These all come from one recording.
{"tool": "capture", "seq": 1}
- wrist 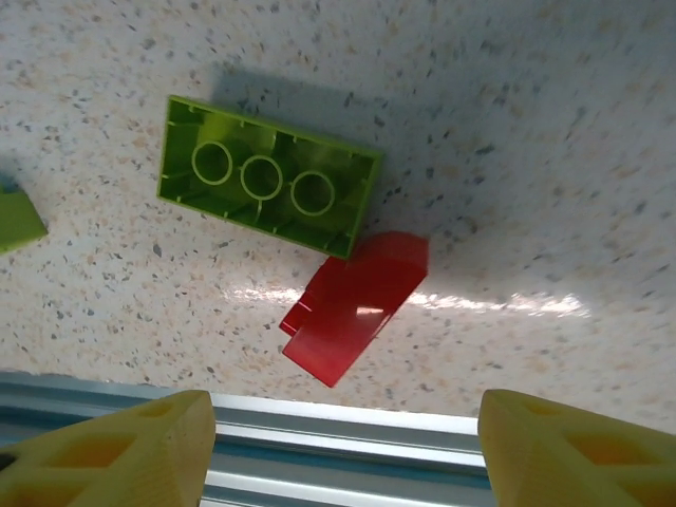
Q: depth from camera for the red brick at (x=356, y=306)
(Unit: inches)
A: 4.6 in
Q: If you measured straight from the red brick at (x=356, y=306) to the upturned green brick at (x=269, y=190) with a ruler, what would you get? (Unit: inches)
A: 1.7 in
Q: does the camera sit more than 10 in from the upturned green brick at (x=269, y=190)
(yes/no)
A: No
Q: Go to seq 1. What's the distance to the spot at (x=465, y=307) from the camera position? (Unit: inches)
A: 5.6 in
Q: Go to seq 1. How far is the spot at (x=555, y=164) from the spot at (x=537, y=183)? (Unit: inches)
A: 0.3 in
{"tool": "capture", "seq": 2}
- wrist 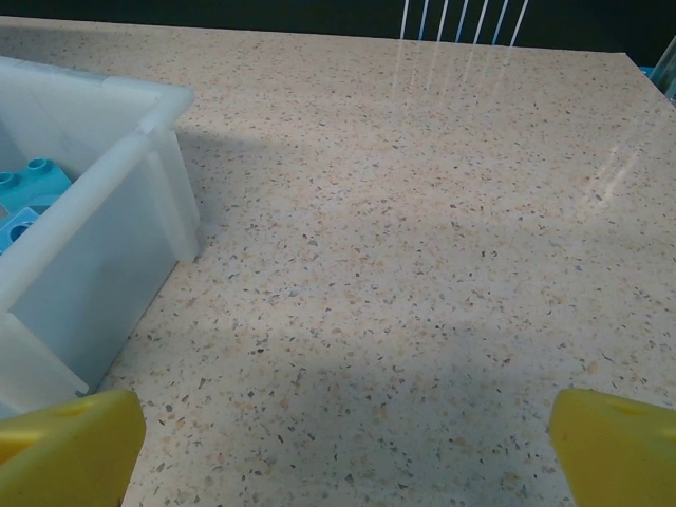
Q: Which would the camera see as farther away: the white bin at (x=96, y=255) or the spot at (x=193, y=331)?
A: The spot at (x=193, y=331)
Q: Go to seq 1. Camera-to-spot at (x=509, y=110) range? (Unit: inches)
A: 4.8 in
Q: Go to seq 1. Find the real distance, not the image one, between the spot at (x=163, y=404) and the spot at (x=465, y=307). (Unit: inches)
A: 3.9 in
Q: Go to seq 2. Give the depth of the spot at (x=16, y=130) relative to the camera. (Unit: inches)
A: 8.1 in
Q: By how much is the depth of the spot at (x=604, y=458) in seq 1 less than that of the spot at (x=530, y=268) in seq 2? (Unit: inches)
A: 6.0 in
